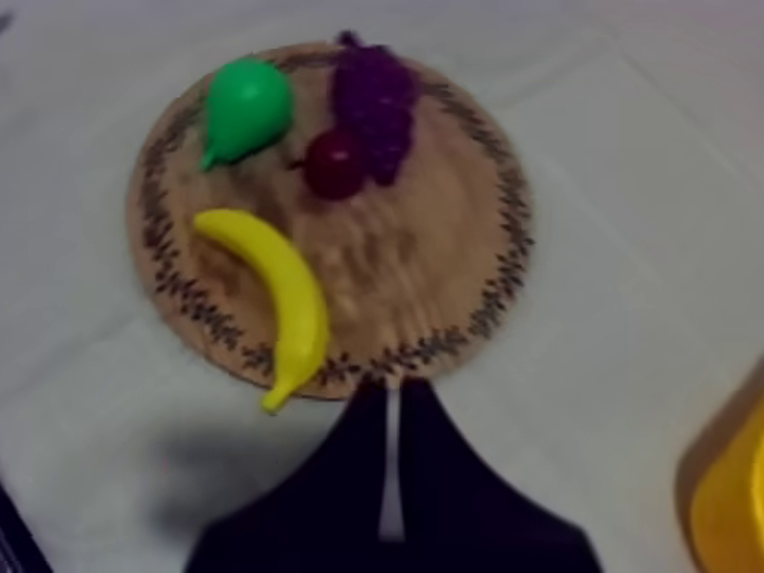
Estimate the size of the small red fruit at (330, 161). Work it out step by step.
Actual size ≈ 5.0 cm
Opposite edges: (320, 135), (345, 199)
Apparent size = sqrt((345 - 320)^2 + (199 - 135)^2) = 69 px
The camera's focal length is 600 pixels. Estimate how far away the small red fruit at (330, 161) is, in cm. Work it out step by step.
Depth = focal length * actual size / apparent size = 600 * 5.0 / 69 = 43.5 cm
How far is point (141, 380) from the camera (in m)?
0.35
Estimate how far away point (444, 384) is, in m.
0.40
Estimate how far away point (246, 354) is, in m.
0.37
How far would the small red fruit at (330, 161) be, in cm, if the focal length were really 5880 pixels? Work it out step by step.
Depth = focal length * actual size / apparent size = 5880 * 5.0 / 69 = 426.1 cm
